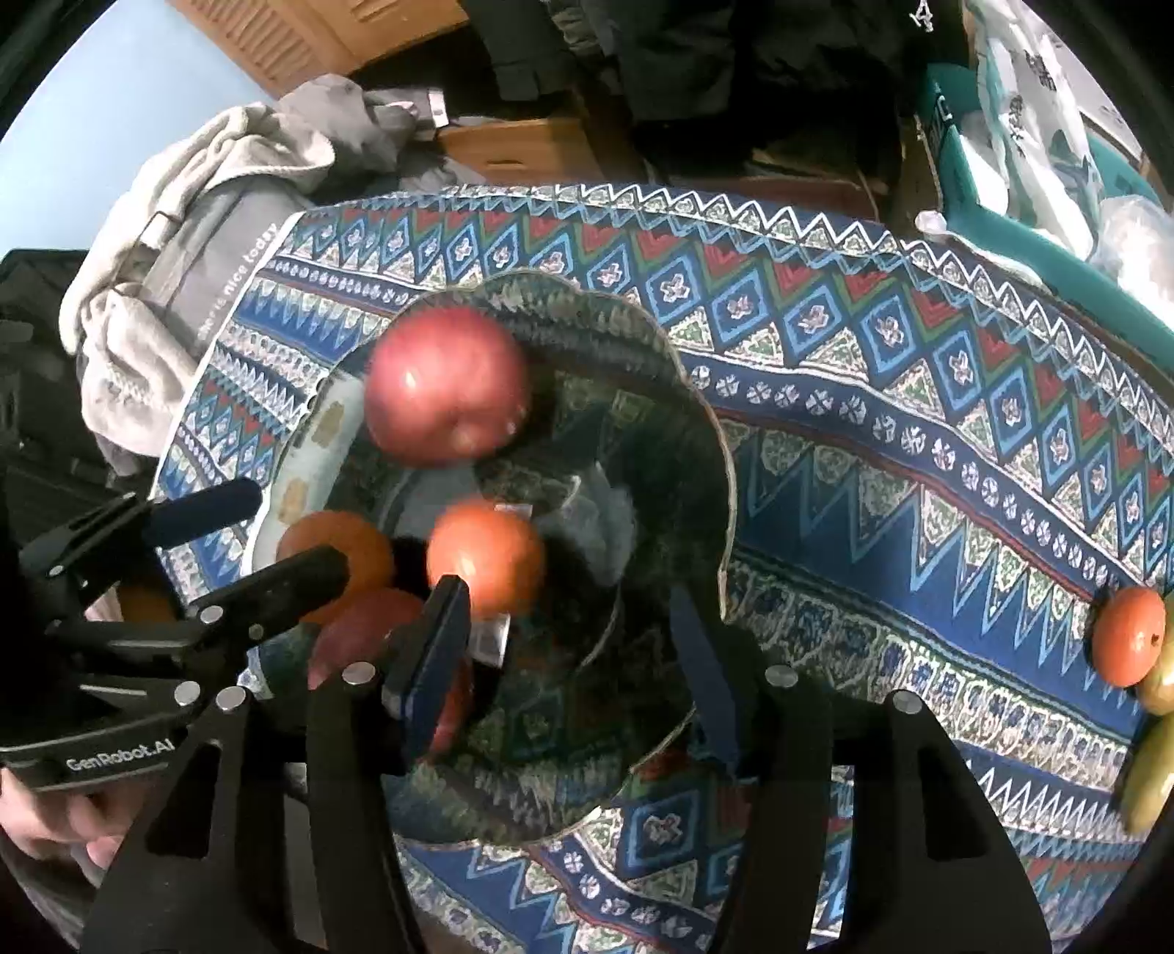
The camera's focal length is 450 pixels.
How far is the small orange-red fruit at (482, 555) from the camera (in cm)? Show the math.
True size ~ 4.8 cm
Endpoints: (436, 521), (536, 595)
Size in the image = sqrt((536 - 436)**2 + (595 - 521)**2) = 124 px
Distance from the camera = focal length * true size / size in the image = 450 * 4.8 / 124 = 17.4 cm
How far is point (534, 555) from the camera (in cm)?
16.9
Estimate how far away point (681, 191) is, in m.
0.204
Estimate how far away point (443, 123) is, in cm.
63.1
